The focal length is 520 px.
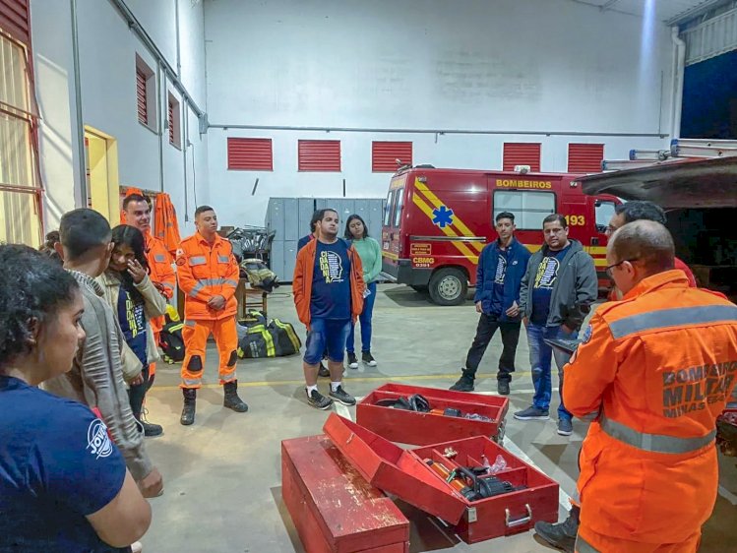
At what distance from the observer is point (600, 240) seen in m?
9.37

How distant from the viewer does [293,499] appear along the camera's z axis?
2.68m

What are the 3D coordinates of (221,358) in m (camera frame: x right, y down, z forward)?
(-1.19, 0.66, 4.23)

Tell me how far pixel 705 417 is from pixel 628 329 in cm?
38

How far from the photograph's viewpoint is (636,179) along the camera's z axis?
3049 mm

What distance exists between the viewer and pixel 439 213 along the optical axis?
29.5ft

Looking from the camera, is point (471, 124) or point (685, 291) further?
point (471, 124)

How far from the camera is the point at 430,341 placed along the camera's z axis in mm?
6741

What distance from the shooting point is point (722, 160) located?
2358 millimetres

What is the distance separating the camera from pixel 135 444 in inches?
70.5

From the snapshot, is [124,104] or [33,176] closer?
[33,176]

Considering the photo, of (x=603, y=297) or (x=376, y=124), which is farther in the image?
(x=376, y=124)

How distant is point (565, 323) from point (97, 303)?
3.16 metres

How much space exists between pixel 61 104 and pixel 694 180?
14.4ft

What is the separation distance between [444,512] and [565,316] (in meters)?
1.95

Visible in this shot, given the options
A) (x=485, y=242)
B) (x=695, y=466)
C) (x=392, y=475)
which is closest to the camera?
(x=695, y=466)

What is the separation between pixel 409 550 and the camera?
2.49 meters

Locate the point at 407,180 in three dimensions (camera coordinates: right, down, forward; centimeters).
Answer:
(68, -165, 899)

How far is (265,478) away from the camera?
319 centimetres

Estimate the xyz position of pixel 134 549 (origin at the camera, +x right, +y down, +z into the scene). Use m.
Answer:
(-0.96, 1.12, 2.15)

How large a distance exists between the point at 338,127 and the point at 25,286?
1229 cm

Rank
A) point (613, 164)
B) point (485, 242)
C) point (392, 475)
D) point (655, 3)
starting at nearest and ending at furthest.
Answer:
1. point (392, 475)
2. point (613, 164)
3. point (485, 242)
4. point (655, 3)

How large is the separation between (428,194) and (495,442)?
620cm
